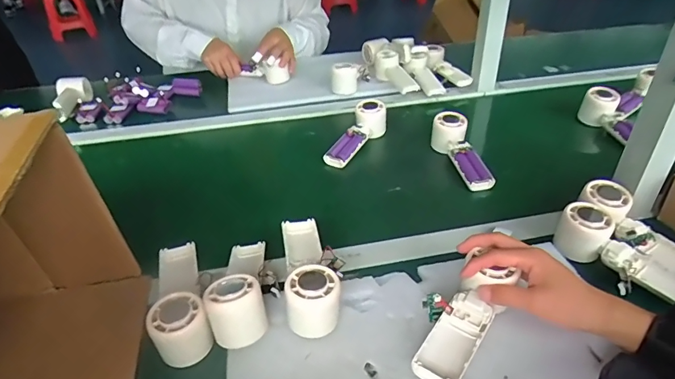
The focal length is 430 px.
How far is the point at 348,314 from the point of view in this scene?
0.47 m

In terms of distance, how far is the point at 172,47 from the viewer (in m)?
1.05

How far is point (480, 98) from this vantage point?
936 millimetres

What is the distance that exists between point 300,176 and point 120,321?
33.9 centimetres

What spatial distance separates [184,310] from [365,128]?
46.1 cm

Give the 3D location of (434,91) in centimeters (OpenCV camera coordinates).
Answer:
(20.6, -21.0, 92.6)

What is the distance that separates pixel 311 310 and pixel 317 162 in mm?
337

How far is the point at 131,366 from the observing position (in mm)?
436

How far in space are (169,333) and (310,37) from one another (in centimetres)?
87.3

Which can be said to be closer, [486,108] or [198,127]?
[198,127]

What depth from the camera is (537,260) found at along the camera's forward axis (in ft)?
1.38

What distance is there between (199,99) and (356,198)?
52.5cm

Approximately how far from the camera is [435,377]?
0.39m

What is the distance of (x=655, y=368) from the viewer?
36.9 cm

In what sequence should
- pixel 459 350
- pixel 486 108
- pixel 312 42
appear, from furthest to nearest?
pixel 312 42
pixel 486 108
pixel 459 350

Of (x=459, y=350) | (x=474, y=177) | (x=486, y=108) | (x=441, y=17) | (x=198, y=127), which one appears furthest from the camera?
(x=441, y=17)

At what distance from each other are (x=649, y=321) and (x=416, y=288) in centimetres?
21.7

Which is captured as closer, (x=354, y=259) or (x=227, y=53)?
(x=354, y=259)

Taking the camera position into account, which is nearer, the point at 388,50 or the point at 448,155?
the point at 448,155

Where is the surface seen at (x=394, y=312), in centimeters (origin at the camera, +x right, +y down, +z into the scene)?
(6.2, 13.4, 47.3)

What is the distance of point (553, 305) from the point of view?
15.80 inches

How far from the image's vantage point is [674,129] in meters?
0.52

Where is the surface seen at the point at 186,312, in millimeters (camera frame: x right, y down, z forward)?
(-150, 122, 431)
